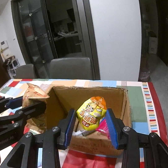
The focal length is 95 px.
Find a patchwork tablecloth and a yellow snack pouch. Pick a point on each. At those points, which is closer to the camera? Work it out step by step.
Patchwork tablecloth: at (138, 107), depth ≈ 35.7 cm
Yellow snack pouch: at (91, 112), depth ≈ 11.5 cm
Comparison: 11.5 < 35.7
Answer: yellow snack pouch
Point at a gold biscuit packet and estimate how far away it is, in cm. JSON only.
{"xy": [34, 92], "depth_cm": 14.0}
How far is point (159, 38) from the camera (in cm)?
213.3
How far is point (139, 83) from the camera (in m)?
0.478
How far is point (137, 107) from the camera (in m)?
0.355
